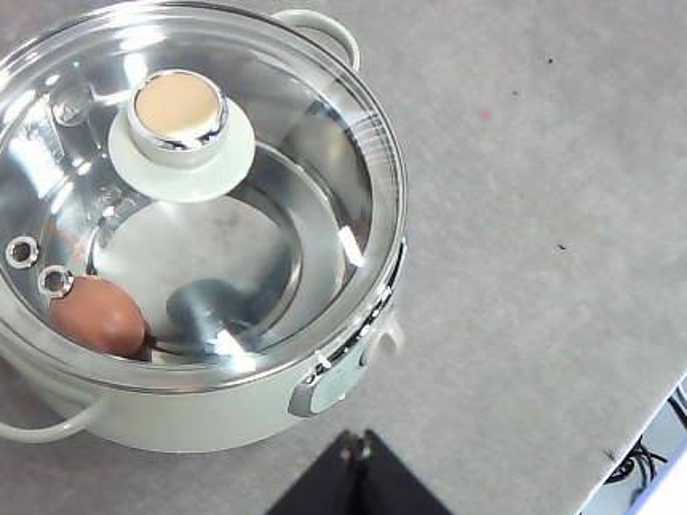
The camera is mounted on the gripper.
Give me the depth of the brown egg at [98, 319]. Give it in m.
The camera is 0.392 m from the brown egg at [98, 319].
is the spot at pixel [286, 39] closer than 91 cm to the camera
Yes
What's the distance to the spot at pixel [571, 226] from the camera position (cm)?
Its depth is about 56.7 cm.
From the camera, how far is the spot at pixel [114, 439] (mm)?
I'd say 409 mm.
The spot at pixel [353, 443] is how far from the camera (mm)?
I'd say 131 mm.
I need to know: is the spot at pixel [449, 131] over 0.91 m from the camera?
No
